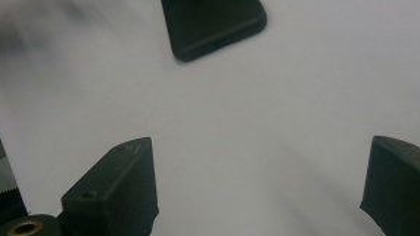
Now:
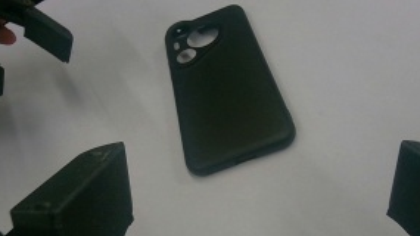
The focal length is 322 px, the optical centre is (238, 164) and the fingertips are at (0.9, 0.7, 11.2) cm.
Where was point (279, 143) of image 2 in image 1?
[252, 27]
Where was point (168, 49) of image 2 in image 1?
out of view
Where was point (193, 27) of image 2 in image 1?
out of view
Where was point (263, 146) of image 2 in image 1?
[238, 31]
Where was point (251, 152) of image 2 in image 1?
[228, 37]
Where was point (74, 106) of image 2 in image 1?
[77, 23]
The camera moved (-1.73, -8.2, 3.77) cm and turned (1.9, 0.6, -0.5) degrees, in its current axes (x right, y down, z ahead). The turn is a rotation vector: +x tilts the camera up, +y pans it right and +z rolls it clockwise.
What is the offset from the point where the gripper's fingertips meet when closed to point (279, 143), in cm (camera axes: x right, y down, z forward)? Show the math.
Match in image 1: (252, 27)
Lens distortion: small
Corrected for the turn = (252, 27) rotated by (-1.9, -0.6, 0.5) degrees = (250, 40)
Shift in y = 40 - 143 = -103 px
Pixels from centre = 40 - 164 = -124 px
Depth = (focal length * move down - pixels from centre * move ahead) / shift = (322 * (-8.2) - (-124) * 3.77) / (-103) = (-2640.4 - (-467.48)) / (-103) = -2172.92 / (-103) = 21.1 cm
Right of the camera = (x - centre x) * depth / focal length = (279 - 238) * 21.1 / 322 = 2.7 cm
Down from the camera = (y - centre y) * depth / focal length = (143 - 164) * 21.1 / 322 = -1.4 cm
From the fingertips = (right, down, depth) - fingertips = (2.7, -1.4, 21.1) - (0.9, 0.7, 11.2) = (1.8, -2.1, 9.9) cm
Is that point where the fingertips would close? no
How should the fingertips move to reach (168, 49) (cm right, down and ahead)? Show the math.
Match in image 1: out of view, so can't triangulate
Estimated depth ≈ 28.2 cm
Right of the camera = (x - centre x) * depth / focal length = (168 - 238) * 28.2 / 322 = -6.1 cm
Down from the camera = (y - centre y) * depth / focal length = (49 - 164) * 28.2 / 322 = -10.1 cm
From the fingertips = (right, down, depth) - fingertips = (-6.1, -10.1, 28.2) - (0.9, 0.7, 11.2) = (-7.0, -10.8, 17.0) cm
Is that point where the fingertips would close? no
